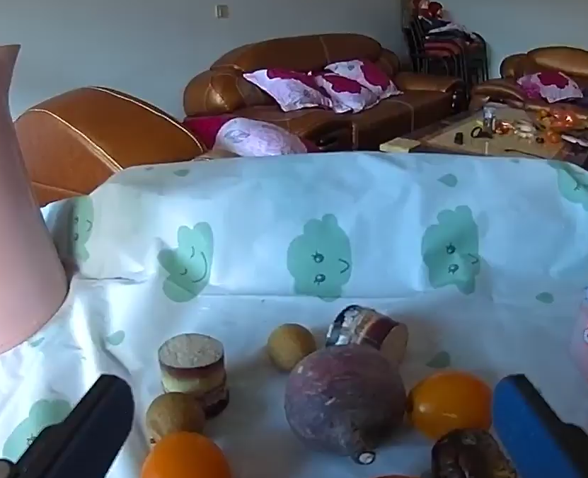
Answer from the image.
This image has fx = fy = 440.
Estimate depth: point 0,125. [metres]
That's 0.241 m.
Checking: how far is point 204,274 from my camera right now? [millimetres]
Depth: 303 mm.
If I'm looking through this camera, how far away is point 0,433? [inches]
The camera is 7.1 in from point 0,433.
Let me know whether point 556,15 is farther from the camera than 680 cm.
no
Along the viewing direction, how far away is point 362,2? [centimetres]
Roughly 355.4 cm from the viewpoint.
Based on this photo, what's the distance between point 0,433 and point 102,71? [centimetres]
I'd say 236.7 cm.
